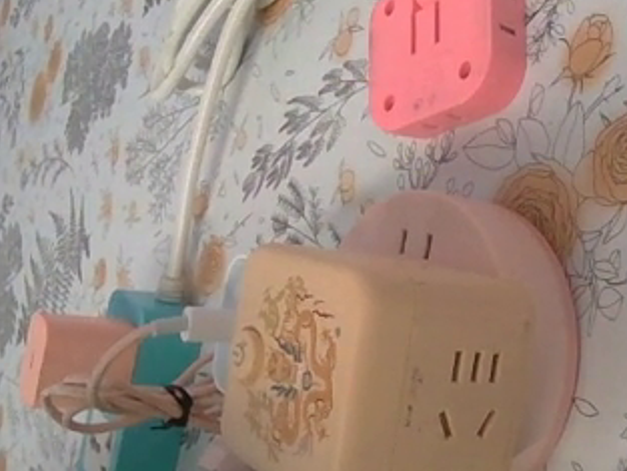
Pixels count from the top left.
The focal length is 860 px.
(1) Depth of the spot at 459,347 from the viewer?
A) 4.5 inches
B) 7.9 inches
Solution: B
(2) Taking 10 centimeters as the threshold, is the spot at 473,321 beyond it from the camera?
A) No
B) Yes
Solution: B
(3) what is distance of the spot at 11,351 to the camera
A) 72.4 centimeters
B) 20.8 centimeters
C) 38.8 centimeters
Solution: A
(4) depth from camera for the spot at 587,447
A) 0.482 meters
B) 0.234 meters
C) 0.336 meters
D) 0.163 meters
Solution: B
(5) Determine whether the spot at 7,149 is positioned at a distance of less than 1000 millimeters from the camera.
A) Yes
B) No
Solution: A
